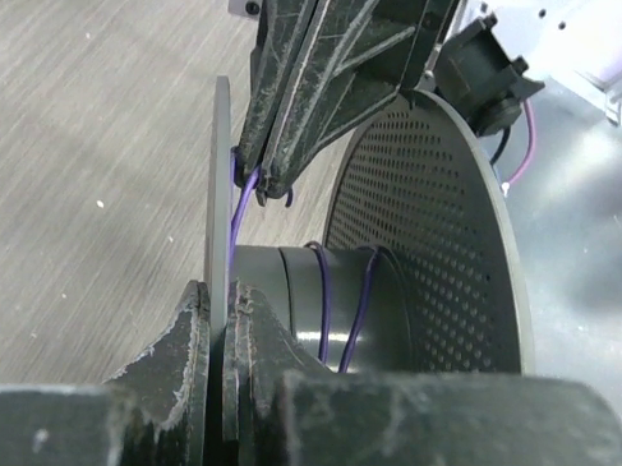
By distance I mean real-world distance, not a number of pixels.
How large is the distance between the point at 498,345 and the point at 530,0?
1.349ft

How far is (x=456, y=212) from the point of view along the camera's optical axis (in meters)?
0.15

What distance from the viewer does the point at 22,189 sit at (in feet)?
1.30

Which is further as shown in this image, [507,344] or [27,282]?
[27,282]

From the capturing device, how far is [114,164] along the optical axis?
44.1 cm

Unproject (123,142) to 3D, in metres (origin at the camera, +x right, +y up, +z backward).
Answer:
(-0.160, 0.077, -0.453)

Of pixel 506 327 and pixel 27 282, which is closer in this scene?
pixel 506 327

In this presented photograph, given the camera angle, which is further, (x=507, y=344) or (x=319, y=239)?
(x=319, y=239)

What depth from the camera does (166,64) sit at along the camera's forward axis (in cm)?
50.9

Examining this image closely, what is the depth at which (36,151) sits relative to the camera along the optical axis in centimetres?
41.3

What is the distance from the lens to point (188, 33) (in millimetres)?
537

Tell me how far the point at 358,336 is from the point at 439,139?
0.208 feet

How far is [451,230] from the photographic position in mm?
150

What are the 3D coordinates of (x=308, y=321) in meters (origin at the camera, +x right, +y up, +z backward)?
(-0.001, -0.027, -0.169)

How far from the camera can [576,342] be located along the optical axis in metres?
0.60

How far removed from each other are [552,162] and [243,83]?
40.1 cm

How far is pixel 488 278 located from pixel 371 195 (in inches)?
2.85
